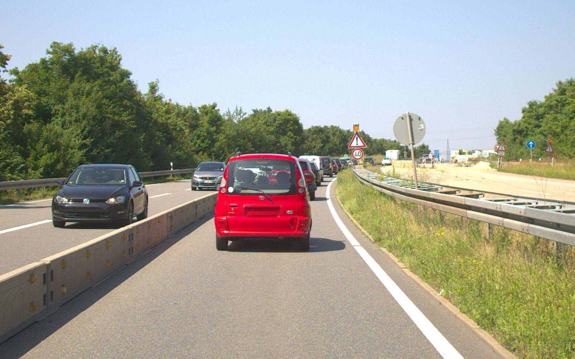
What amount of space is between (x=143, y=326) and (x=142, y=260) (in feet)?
22.3

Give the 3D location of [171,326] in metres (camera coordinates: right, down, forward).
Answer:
(-1.09, 1.37, 10.75)

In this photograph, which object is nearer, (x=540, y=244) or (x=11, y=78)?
(x=540, y=244)

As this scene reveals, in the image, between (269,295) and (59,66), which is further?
(59,66)

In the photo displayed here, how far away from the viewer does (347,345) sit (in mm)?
9720

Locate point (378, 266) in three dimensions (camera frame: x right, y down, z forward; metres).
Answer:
(1.34, 1.26, 16.80)

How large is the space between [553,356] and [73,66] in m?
67.1

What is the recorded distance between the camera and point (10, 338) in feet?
30.8

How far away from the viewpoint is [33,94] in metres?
61.0

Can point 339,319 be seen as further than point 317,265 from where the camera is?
No

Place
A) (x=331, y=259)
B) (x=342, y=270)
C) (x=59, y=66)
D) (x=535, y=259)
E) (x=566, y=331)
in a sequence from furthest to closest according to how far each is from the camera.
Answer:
(x=59, y=66) → (x=331, y=259) → (x=342, y=270) → (x=535, y=259) → (x=566, y=331)

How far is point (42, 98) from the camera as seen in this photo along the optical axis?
202 feet

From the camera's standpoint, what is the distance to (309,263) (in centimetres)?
1736

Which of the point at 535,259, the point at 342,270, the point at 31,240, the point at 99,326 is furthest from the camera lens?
the point at 31,240

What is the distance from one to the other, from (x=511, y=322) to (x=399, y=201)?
18981 millimetres

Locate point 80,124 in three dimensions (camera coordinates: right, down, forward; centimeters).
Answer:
(-1225, -322, 6797)

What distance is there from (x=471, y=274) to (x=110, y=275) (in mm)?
4513

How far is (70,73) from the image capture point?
73185 millimetres

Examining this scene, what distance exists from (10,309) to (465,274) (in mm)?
5612

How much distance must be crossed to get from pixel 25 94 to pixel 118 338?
52.9 meters

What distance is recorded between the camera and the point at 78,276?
1233 centimetres

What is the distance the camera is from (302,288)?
552 inches

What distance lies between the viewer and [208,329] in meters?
10.5
